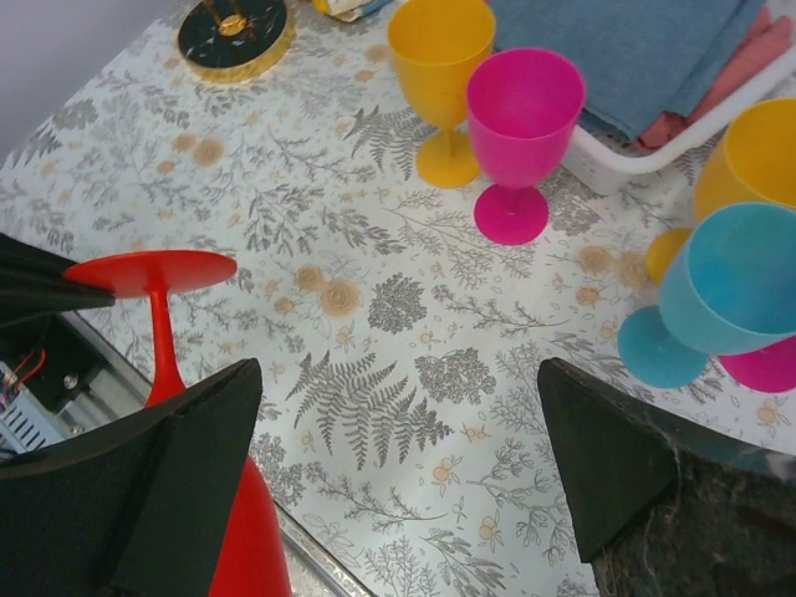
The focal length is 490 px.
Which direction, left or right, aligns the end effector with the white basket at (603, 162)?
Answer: right
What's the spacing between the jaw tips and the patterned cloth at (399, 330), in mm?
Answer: 319 mm
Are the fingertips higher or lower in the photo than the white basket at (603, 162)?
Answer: lower
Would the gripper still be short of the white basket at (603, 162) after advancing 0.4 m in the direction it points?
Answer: nope
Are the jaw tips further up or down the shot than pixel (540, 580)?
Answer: up
